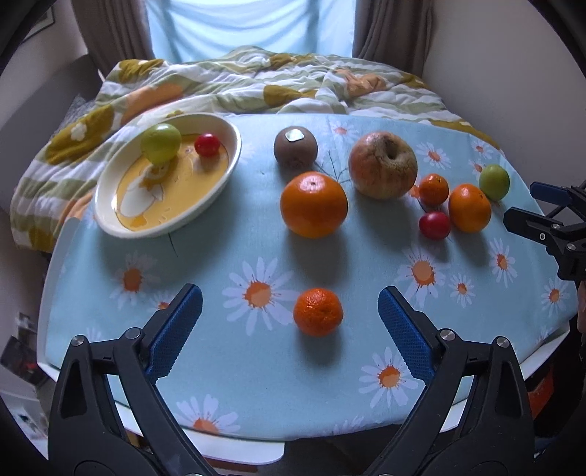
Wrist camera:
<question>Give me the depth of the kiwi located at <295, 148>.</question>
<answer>Its depth is about 0.229 m.</answer>
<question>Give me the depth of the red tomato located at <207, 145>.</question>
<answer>Its depth is about 0.242 m.</answer>
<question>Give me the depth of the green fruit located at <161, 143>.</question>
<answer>Its depth is about 0.224 m.</answer>
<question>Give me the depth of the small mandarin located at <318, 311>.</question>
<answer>Its depth is about 0.144 m.</answer>
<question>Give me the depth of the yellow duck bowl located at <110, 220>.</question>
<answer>Its depth is about 0.196 m.</answer>
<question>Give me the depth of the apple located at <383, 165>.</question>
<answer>Its depth is about 0.185 m.</answer>
